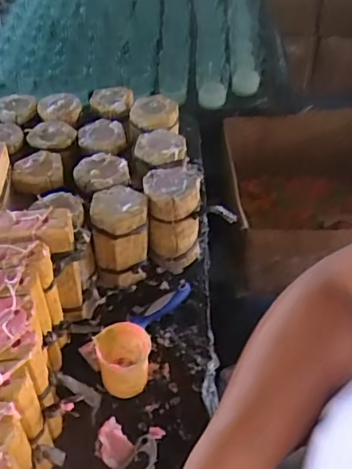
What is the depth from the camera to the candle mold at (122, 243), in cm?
86.0
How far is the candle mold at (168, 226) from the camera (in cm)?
88.5
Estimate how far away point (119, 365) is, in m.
0.69
